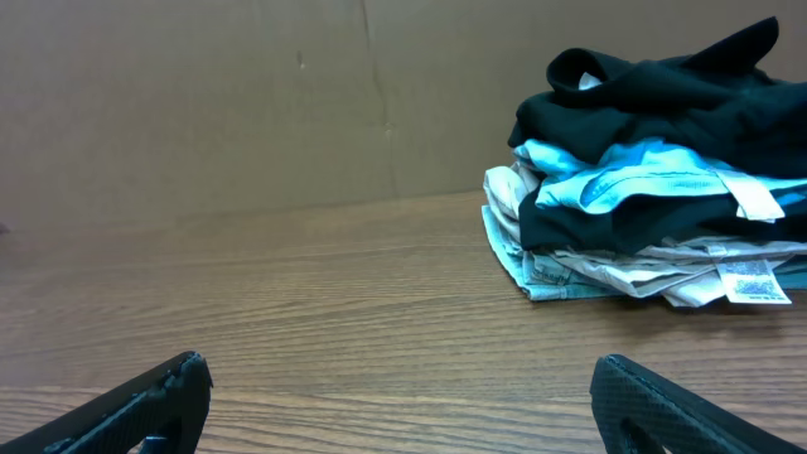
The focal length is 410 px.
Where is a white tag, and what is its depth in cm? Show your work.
Location: (747, 276)
Edge pixels: (753, 260), (753, 303)
Apparent span = 303 - 260 = 43 px
Actual span ≈ 3.3 cm
Distance from the camera = focal length · actual span / apparent span = 410 · 3.3 / 43 = 31.5 cm
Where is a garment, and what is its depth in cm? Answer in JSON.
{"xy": [651, 168], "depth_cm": 30.3}
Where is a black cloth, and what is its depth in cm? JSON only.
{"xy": [701, 101], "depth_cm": 30.1}
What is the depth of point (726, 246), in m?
0.30
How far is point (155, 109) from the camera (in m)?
0.62
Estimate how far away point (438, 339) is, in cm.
35.9
